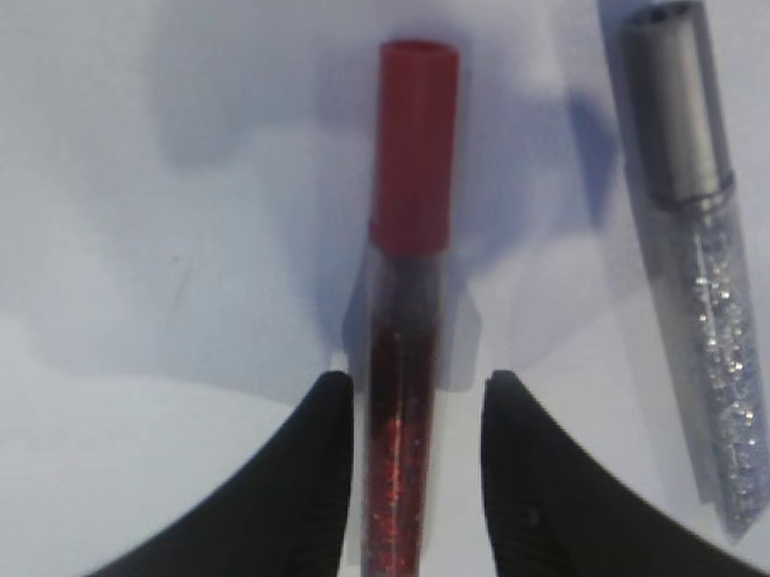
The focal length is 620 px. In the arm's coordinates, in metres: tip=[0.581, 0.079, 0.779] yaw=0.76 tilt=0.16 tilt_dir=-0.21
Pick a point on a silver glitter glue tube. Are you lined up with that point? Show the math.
Silver glitter glue tube: pixel (666, 38)
Where the gripper would land: (417, 415)
Error right in the image ≈ 0.036 m
Error up in the image ≈ 0.069 m
Image right, in the arm's axes = (cos(yaw), sin(yaw)) = (cos(0.76), sin(0.76)) = (0.725, 0.689)
Image up, in the arm's axes = (-sin(yaw), cos(yaw)) = (-0.689, 0.725)
Move = error right · image right + error up · image up = 0.036 · (0.725, 0.689) + 0.069 · (-0.689, 0.725) = (-0.021, 0.075) m
Goal = tip + move = (0.581, 0.079) + (-0.021, 0.075) = (0.560, 0.154) m
Distance to move = √((-0.021)² + 0.075²) = 0.078 m
Lined up (within 0.02 m)? 0.078 ≥ 0.02, so no
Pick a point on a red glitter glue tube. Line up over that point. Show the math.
Red glitter glue tube: pixel (419, 70)
Where the gripper would land: (417, 415)
Error right in the image ≈ -0.001 m
Error up in the image ≈ 0.066 m
Image right, in the arm's axes = (cos(yaw), sin(yaw)) = (cos(0.76), sin(0.76)) = (0.725, 0.689)
Image up, in the arm's axes = (-sin(yaw), cos(yaw)) = (-0.689, 0.725)
Move = error right · image right + error up · image up = -0.001 · (0.725, 0.689) + 0.066 · (-0.689, 0.725) = (-0.046, 0.047) m
Goal = tip + move = (0.581, 0.079) + (-0.046, 0.047) = (0.535, 0.126) m
Distance to move = √((-0.046)² + 0.047²) = 0.066 m
Already lined up (within 0.02 m)? 0.066 ≥ 0.02, so no
